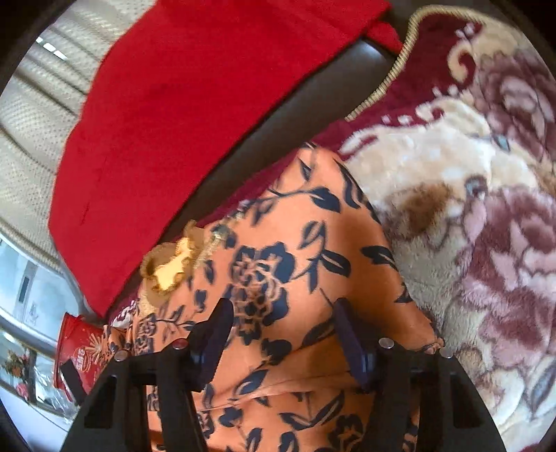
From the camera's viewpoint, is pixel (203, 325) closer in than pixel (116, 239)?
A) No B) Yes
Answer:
B)
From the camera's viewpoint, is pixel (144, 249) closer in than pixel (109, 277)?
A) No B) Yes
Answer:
B)
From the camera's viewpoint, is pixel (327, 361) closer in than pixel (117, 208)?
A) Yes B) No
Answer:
A)
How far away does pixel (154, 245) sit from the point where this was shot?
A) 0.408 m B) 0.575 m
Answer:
A)
